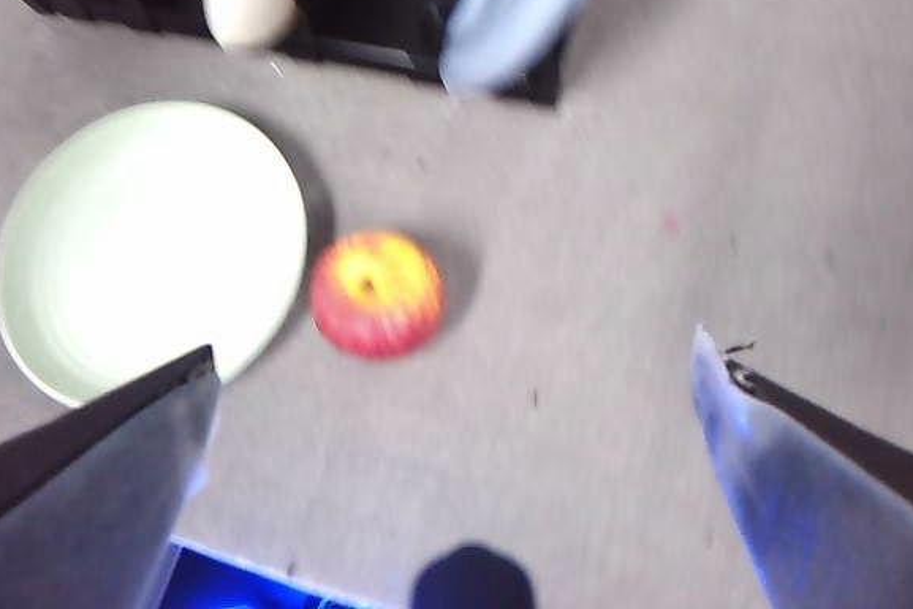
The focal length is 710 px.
To grasp the apple, what opening width is needed? Reply in plain English. Answer: The estimated width of the apple is 0.073 m.
